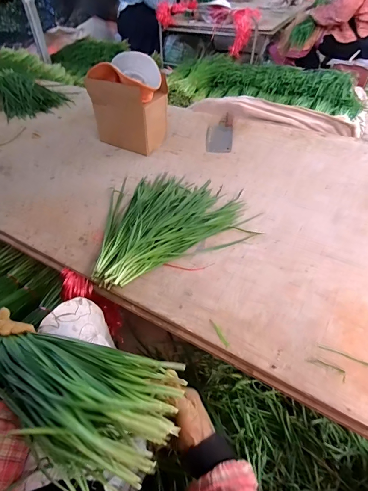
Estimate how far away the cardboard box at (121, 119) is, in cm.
101.0
